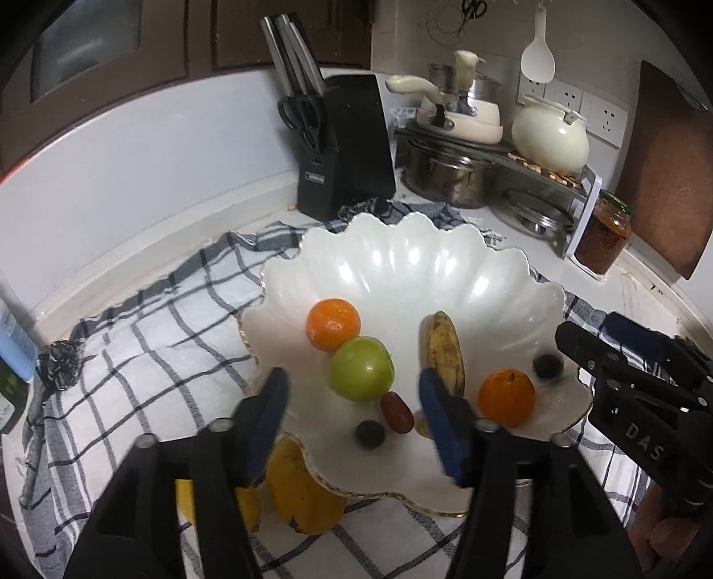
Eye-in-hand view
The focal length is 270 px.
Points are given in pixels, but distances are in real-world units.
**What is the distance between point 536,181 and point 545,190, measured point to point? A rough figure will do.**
3 centimetres.

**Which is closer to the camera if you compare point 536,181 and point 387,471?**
Point 387,471.

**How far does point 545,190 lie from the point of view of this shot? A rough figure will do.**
48 centimetres.

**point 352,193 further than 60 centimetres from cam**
Nope.

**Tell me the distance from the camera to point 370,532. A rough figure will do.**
14 centimetres.

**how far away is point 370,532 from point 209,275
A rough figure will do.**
32 centimetres.

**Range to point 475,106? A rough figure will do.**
36 centimetres.

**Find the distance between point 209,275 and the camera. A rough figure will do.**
31 centimetres.

